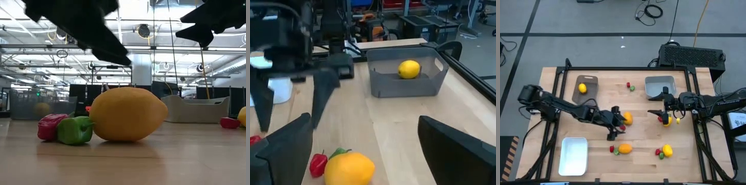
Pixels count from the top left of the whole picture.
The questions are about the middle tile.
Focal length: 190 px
estimated depth of the spot at pixel (401, 57):
594 millimetres
depth to the spot at pixel (287, 108):
465 millimetres
distance from camera to the spot at pixel (456, 8):
3702 millimetres
deeper of the spot at pixel (441, 24) and the spot at pixel (331, 19):
the spot at pixel (441, 24)
